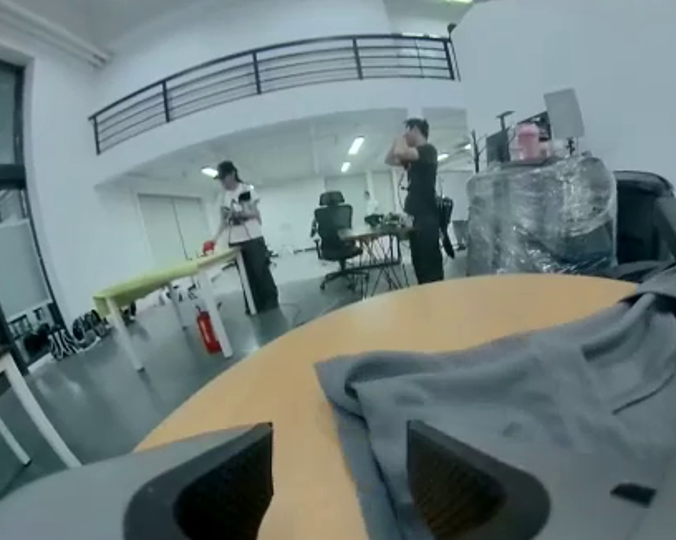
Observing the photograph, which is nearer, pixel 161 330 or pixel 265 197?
pixel 161 330

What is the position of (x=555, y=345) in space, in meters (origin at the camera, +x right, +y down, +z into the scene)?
(0.261, 0.083, 0.235)

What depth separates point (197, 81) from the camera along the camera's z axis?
3188 mm

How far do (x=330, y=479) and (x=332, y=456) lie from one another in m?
0.022

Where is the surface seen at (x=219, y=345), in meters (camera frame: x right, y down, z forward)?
(-0.988, 0.612, 1.901)

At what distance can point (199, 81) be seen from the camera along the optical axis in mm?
3192

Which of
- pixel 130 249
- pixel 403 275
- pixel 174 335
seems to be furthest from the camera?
pixel 130 249

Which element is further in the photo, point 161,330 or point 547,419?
point 161,330

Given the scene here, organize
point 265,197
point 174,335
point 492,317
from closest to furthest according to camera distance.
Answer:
point 492,317 < point 174,335 < point 265,197

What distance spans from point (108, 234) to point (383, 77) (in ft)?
17.181

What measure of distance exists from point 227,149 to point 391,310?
4636 mm

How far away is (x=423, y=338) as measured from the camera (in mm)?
325

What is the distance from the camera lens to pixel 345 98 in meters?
3.299

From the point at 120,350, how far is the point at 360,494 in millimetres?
3368

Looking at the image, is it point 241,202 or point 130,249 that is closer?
point 241,202

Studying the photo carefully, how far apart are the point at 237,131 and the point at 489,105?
3.462m

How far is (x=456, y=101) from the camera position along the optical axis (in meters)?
3.310

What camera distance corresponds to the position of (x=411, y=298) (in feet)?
1.540

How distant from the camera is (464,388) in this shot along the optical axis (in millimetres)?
207

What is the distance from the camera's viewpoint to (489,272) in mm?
1166

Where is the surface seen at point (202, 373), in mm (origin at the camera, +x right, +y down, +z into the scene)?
(-997, 743, 1607)

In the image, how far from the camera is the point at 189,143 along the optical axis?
3313 mm

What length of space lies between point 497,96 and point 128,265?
6458 mm
